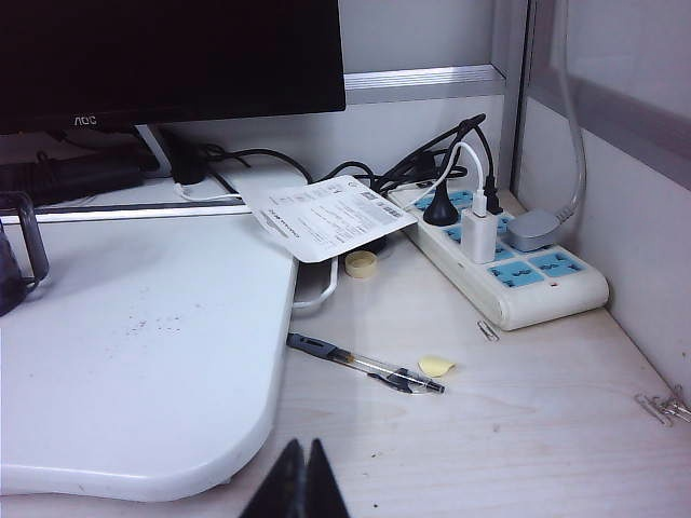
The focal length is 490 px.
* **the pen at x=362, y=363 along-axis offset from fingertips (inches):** 8.5
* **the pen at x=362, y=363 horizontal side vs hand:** right
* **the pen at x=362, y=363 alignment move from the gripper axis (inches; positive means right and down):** 0.5, 7.2
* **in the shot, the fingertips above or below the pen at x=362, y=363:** below
